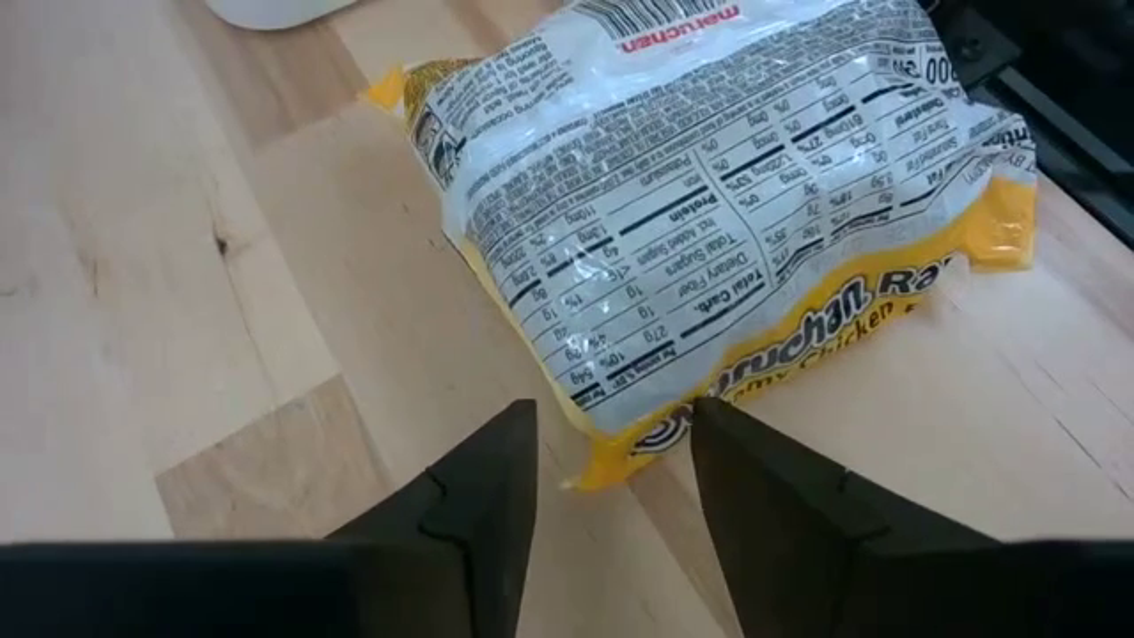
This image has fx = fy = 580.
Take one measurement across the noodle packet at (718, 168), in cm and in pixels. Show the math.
Real size ~ 10.8 cm
Endpoints: (485, 287), (947, 53)
Size in the image = sqrt((947 - 485)**2 + (287 - 53)**2) = 518 px
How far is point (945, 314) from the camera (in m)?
0.143
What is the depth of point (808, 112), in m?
0.111
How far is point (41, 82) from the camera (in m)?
0.172
